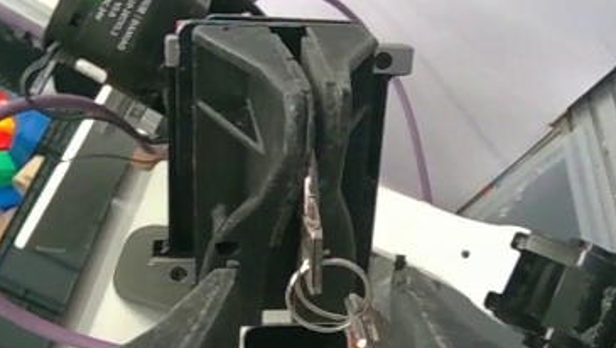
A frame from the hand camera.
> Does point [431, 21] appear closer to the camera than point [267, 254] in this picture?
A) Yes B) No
B)
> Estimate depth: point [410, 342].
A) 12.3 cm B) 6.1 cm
A)
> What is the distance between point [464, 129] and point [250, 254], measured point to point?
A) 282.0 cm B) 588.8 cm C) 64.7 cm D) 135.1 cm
C)
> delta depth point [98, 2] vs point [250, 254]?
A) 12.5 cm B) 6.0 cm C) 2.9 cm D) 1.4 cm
B)
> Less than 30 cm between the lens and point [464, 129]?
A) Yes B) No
B)
